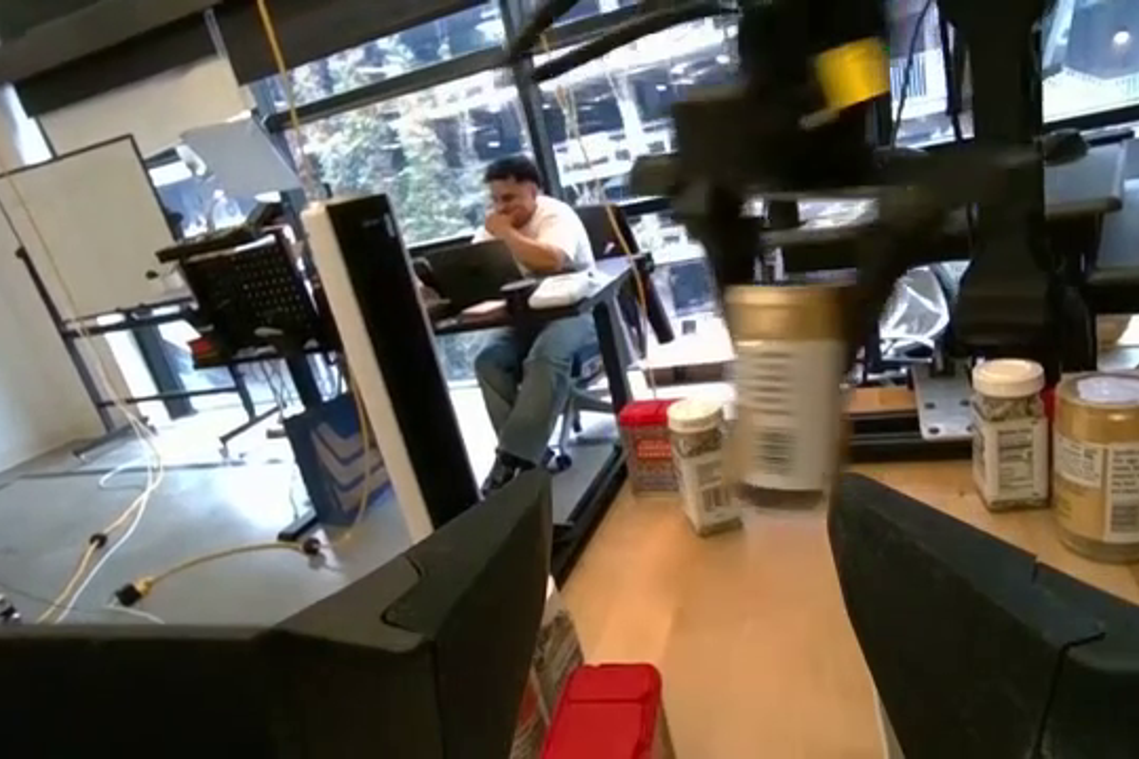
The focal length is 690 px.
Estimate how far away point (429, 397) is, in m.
1.34
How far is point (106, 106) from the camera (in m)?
3.80
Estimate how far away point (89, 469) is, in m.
4.01
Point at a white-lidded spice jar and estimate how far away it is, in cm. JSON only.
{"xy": [1009, 378], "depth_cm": 47.9}
